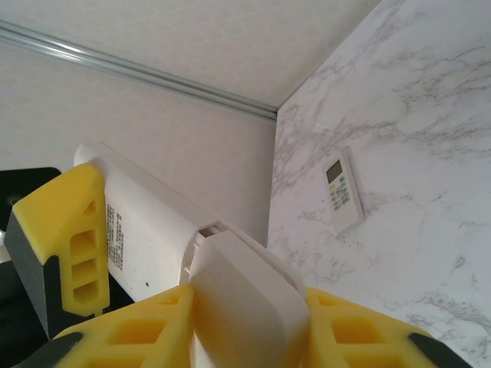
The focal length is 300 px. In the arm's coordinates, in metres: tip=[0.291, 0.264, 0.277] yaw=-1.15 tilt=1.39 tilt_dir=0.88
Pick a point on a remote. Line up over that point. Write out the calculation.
Remote: at (160, 222)
Spot straight below the gripper: (247, 303)
Offset right in the image ≈ -0.002 m
Offset up in the image ≈ 0.023 m
Image right, in the arm's axes = (cos(yaw), sin(yaw)) = (cos(-1.15), sin(-1.15)) = (0.408, -0.913)
Image up, in the arm's axes = (-sin(yaw), cos(yaw)) = (0.913, 0.408)
Move = offset right × image right + offset up × image up = -0.002 × (0.408, -0.913) + 0.023 × (0.913, 0.408) = (0.020, 0.011) m
Goal = tip + move = (0.291, 0.264) + (0.020, 0.011) = (0.311, 0.275) m
Distance to move = √(0.020² + 0.011²) = 0.023 m
Lined up before moving (within 0.02 m)? 0.023 ≥ 0.02, so no
